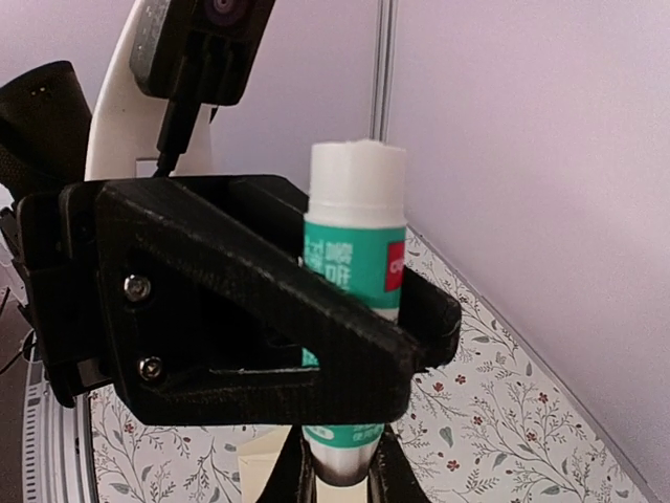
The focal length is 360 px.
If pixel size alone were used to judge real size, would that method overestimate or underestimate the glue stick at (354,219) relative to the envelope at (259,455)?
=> overestimate
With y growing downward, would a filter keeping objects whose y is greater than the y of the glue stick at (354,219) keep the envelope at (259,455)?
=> yes
